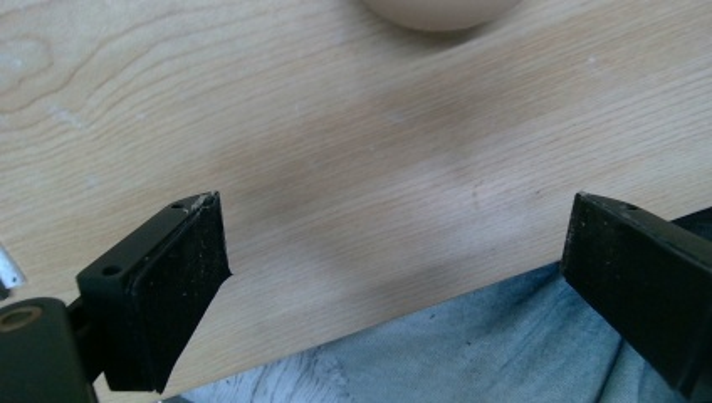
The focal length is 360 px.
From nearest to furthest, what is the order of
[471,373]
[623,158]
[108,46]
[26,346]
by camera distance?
[26,346]
[108,46]
[623,158]
[471,373]

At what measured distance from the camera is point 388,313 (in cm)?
13.7

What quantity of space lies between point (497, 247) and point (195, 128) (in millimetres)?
109

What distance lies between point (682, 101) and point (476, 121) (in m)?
0.068

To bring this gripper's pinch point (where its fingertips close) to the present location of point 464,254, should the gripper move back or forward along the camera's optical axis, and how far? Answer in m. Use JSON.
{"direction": "forward", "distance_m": 0.018}

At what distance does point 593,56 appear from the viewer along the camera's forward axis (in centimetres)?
11.0

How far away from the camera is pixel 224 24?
0.101 meters

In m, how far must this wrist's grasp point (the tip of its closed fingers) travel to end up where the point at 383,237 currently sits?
0.015

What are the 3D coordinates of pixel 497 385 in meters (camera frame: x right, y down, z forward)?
(0.084, 0.108, 0.211)

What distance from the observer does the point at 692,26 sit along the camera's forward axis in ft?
0.359

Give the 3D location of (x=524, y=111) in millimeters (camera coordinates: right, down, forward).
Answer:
(54, -28, 115)

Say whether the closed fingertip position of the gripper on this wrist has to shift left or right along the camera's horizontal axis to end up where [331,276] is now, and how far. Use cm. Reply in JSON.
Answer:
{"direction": "left", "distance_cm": 1.9}

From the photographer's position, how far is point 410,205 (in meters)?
0.123

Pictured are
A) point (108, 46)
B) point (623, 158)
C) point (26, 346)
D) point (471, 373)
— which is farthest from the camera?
point (471, 373)

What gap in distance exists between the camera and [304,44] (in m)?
0.104

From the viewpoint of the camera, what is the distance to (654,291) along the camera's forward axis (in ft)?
0.215

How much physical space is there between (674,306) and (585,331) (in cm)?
17.9

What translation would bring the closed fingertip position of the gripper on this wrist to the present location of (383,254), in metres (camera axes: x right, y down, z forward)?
(0.000, 0.012, 0.016)

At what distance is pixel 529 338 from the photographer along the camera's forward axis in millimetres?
211

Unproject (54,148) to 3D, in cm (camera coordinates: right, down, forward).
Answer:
(-9.1, -1.6, 11.0)

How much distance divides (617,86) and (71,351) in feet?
0.492

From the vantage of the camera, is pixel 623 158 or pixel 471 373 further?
pixel 471 373

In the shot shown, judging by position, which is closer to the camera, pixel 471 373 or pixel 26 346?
pixel 26 346

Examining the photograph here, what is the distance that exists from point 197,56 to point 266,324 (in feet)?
0.310

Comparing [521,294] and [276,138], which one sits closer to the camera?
[276,138]

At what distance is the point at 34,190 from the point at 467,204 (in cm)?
14.0

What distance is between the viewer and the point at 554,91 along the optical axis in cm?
11.3
